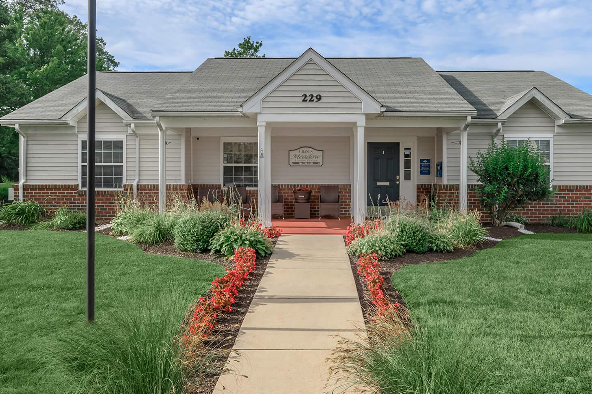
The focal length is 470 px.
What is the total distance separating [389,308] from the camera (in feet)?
16.2

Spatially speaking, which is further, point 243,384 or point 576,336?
point 576,336

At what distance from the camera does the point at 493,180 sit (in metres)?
12.6

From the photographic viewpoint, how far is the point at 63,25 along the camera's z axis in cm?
3367

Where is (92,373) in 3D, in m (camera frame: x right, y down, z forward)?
(-1.38, 1.19, 3.27)

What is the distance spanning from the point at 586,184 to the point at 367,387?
12971mm

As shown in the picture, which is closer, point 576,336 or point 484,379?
point 484,379

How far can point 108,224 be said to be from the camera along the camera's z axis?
44.5 feet

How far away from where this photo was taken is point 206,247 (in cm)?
950

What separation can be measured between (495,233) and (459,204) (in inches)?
66.7

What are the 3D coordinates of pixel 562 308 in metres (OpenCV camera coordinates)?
(3.41, 1.41, 6.02)

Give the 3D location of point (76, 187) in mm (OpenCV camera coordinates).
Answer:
(-6711, -348, 14372)

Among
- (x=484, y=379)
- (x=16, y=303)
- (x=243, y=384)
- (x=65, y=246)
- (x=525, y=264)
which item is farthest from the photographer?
(x=65, y=246)

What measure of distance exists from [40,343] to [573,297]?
21.6 ft

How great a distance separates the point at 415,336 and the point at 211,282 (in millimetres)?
4170

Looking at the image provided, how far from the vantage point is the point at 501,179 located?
12348 millimetres

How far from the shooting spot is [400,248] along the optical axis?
29.7 ft

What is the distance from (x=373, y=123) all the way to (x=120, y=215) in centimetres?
707

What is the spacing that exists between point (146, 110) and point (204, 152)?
7.28ft

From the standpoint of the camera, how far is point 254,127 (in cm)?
1337

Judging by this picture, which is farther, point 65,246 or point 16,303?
point 65,246

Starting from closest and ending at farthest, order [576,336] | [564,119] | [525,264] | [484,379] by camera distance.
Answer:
[484,379]
[576,336]
[525,264]
[564,119]

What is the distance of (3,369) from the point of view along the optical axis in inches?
170
